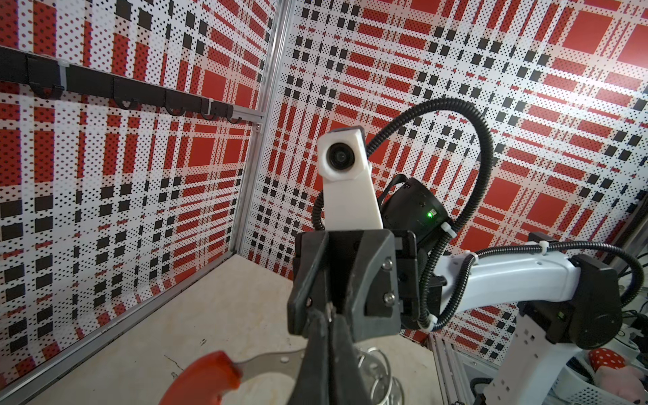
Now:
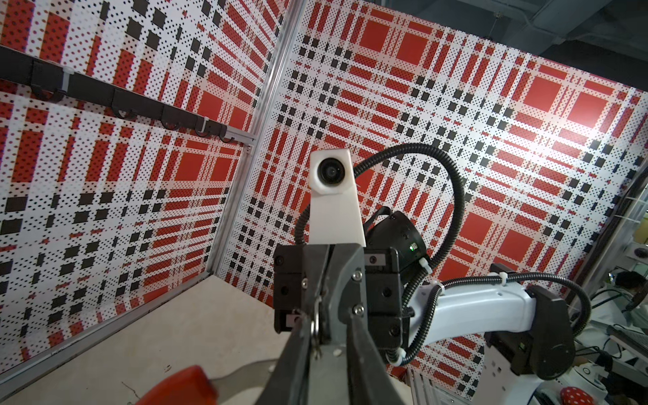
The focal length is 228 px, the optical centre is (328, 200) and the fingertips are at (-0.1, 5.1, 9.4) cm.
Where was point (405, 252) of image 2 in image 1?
[424, 220]
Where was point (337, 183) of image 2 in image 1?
[347, 168]
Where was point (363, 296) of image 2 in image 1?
[394, 284]
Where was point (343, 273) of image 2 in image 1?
[369, 267]
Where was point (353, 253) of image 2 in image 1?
[381, 244]
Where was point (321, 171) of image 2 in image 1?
[330, 157]
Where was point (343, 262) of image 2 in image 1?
[369, 256]
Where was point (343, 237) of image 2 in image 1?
[359, 223]
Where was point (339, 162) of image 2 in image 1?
[348, 147]
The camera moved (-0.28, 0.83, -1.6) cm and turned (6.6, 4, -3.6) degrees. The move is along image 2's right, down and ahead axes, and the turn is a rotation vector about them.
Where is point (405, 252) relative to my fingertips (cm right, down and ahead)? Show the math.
Same point in image 1: (424, 220)
Lens distortion: small
With the camera's turn undone = (424, 220) rotated by (-6.6, -4, 3.6) degrees = (405, 251)
Parallax in y = 251 − 252 = -1 px, too small to triangulate
Depth ≈ 24.8 cm
Right of the camera ≈ 8.4 cm
Down from the camera ≈ 5.3 cm
From the fingertips = (right, down, depth) − fingertips = (8.4, 5.3, 24.8) − (-0.1, 5.1, 9.4) = (8.5, 0.2, 15.4) cm
Between the fingers? no
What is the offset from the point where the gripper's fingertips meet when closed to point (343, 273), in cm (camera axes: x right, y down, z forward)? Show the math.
Same point in image 1: (369, 267)
Lens distortion: small
With the camera's turn undone = (369, 267) rotated by (-6.6, -4, 3.6) degrees = (349, 298)
Parallax in y = 298 − 273 = 25 px
Pixels from centre = 298 − 200 = 98 px
Depth = (focal length × move down − pixels from centre × move ahead) / parallax = (228 × 0.83 − 98 × (-1.6)) / 25 = (189.24 − (-156.8)) / 25 = 346.04 / 25 = 13.8 cm
Right of the camera ≈ 0.9 cm
Down from the camera ≈ 4.1 cm
From the fingertips = (right, down, depth) − fingertips = (0.9, 4.1, 13.8) − (-0.1, 5.1, 9.4) = (1.0, -1.0, 4.4) cm
Between the fingers? no
